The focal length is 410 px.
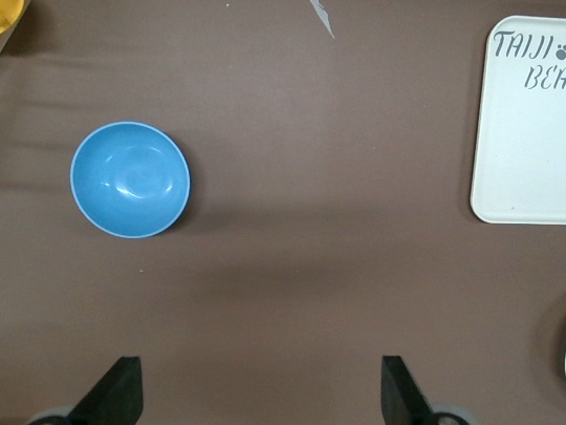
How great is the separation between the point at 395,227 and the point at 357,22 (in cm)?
26.6

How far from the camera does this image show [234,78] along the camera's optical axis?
19.83 inches

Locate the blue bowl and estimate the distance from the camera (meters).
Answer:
(129, 181), 0.509 meters

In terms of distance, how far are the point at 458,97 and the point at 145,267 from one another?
1.531 feet

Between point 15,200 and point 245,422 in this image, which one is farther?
point 245,422

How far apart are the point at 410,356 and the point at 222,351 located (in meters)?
0.268

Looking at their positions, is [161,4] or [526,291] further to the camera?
[526,291]

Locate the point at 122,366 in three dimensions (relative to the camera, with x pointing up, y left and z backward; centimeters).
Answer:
(-5.3, 5.5, -14.0)

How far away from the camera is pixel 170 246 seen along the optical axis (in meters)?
0.536

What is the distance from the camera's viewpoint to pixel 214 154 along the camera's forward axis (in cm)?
51.9

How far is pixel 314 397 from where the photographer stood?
1.915 feet

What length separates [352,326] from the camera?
56.8 centimetres

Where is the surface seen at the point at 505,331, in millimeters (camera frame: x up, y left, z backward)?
(-172, -323, -581)

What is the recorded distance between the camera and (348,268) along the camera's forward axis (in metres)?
0.553

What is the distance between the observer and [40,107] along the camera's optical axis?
19.63 inches

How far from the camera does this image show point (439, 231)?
0.551 m

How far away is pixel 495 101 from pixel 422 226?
18.7 cm

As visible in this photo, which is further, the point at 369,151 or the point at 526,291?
the point at 526,291
